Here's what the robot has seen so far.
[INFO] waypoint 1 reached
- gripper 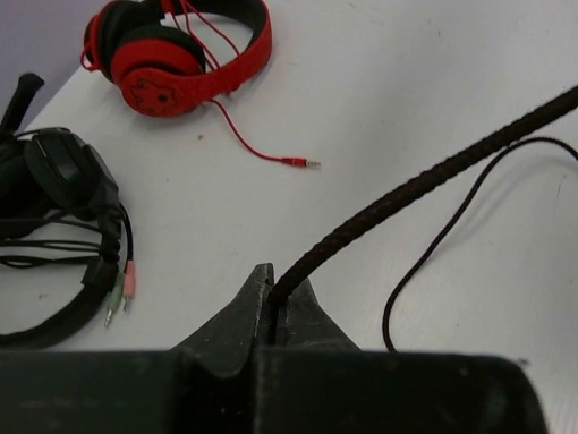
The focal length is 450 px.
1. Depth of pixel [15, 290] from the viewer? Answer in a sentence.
It's about 40.2 cm away.
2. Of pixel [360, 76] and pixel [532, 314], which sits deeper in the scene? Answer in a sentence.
That would be pixel [360, 76].
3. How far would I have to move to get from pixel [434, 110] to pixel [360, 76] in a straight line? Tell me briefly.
Around 8.6 cm.
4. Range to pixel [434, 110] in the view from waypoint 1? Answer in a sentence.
Pixel [434, 110] in the view from waypoint 1 sits about 40.8 cm away.
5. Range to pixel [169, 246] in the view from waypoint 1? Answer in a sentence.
The camera is 39.3 cm from pixel [169, 246] in the view from waypoint 1.
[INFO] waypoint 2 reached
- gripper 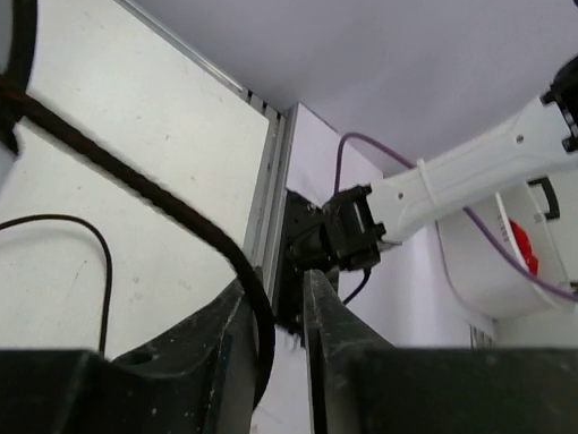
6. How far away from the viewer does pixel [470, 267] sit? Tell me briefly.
Maybe 84.1 cm.
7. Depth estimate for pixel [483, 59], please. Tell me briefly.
About 65.6 cm.
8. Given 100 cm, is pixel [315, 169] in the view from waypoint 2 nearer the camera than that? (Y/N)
Y
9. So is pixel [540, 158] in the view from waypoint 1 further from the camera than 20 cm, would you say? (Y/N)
Y
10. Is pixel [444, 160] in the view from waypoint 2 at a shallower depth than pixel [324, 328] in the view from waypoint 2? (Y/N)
N
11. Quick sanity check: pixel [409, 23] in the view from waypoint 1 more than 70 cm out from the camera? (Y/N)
N
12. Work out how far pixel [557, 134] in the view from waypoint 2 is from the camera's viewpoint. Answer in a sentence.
I'd say 36.7 cm.
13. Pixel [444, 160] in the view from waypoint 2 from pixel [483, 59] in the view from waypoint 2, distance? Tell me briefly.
Close to 31.7 cm.
